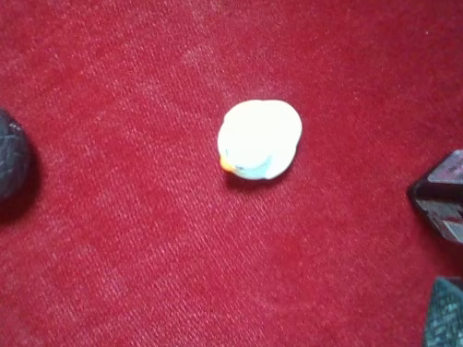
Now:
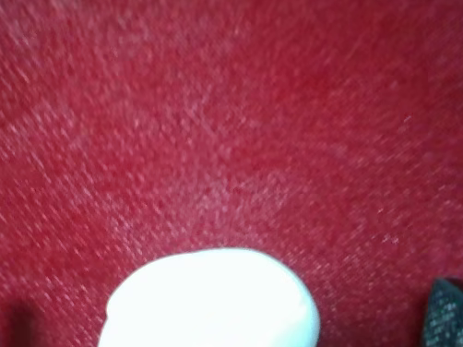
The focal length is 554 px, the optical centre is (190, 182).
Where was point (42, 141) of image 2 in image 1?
[200, 58]
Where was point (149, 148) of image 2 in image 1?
[242, 65]
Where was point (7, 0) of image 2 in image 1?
[193, 2]
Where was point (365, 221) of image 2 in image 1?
[324, 103]
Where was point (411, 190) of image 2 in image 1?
[343, 93]
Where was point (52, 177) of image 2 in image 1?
[202, 73]
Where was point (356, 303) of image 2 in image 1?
[317, 135]
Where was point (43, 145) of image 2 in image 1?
[200, 60]
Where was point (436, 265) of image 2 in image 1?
[350, 123]
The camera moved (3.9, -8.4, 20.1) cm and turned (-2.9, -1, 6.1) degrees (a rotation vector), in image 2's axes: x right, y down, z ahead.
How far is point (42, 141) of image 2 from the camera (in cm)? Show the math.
In image 1: (200, 58)
Lens distortion: small
Without the rotation = (200, 58) rotated by (2.9, 1, -6.1) degrees = (195, 27)
Disparity in x = 195 - 42 = 153 px
Pixels from centre = 195 - 190 = 5 px
Depth = (focal length · move right - pixels from centre · move ahead) / disparity = (554 · 3.9 - 5 · 20.1) / 153 = (2160.6 - 100.5) / 153 = 2060.1 / 153 = 13.5 cm
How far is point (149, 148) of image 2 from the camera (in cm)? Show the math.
In image 1: (242, 65)
Lens distortion: small
Without the rotation = (242, 65) rotated by (2.9, 1, -6.1) degrees = (238, 30)
Disparity in y = 30 - 148 = -118 px
Pixels from centre = 30 - 182 = -152 px
Depth = (focal length · move down - pixels from centre · move ahead) / disparity = (554 · (-8.4) - (-152) · 20.1) / (-118) = (-4653.6 - (-3055.2)) / (-118) = -1598.4 / (-118) = 13.5 cm
